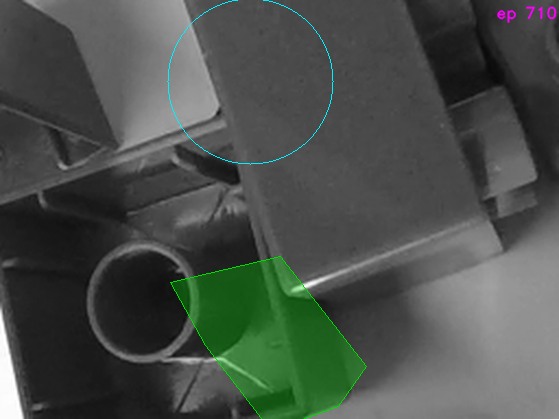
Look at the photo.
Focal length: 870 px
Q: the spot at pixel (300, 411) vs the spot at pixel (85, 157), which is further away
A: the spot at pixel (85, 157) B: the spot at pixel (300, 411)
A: A: the spot at pixel (85, 157)
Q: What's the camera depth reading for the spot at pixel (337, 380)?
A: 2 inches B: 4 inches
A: B: 4 inches
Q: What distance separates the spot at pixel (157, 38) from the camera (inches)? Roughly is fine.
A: 5 inches
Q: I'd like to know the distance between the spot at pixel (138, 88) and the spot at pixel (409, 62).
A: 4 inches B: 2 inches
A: B: 2 inches
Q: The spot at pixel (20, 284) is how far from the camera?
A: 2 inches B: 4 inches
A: B: 4 inches
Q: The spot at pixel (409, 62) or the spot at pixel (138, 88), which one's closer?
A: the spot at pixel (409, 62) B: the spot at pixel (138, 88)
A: A: the spot at pixel (409, 62)
